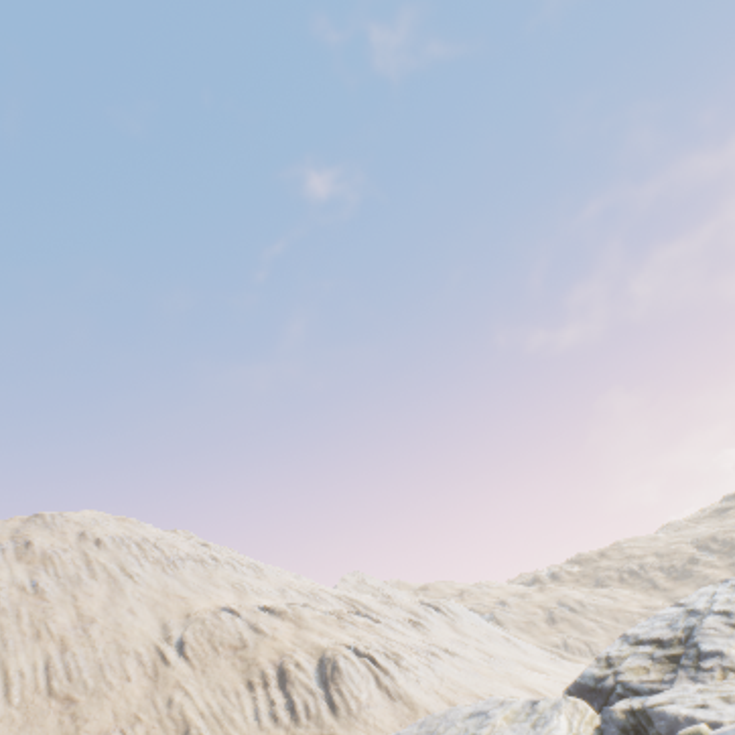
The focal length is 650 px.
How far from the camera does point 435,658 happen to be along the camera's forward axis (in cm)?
5388

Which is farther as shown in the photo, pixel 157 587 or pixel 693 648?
pixel 157 587

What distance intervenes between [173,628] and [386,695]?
24269mm

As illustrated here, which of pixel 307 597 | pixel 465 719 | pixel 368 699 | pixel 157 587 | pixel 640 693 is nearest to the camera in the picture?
pixel 640 693

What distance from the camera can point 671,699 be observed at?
16.8 metres

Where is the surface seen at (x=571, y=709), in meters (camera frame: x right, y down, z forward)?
(6.59, 11.17, 19.31)

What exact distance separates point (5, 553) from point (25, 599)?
13085 millimetres

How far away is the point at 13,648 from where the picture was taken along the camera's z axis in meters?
53.1

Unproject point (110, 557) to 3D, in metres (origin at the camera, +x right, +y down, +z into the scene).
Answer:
(-29.68, 22.87, 74.55)

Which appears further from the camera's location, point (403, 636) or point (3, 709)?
point (403, 636)

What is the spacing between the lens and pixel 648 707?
54.8ft

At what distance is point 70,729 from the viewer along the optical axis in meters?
43.2

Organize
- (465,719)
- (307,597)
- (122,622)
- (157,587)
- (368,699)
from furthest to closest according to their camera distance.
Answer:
(307,597)
(157,587)
(122,622)
(368,699)
(465,719)

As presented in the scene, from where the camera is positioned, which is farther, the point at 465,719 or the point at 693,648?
the point at 465,719

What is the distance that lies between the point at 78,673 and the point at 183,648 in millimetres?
8297

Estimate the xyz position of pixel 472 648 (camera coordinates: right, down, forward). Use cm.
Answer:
(1209, 3297, 7048)

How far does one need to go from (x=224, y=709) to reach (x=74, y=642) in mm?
18072

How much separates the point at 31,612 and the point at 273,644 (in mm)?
23804

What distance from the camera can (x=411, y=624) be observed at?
74174 mm

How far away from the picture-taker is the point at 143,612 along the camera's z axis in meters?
62.6

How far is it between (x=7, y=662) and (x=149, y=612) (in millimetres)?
13965

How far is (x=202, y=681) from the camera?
48.7m

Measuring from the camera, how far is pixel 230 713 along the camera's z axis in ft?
143
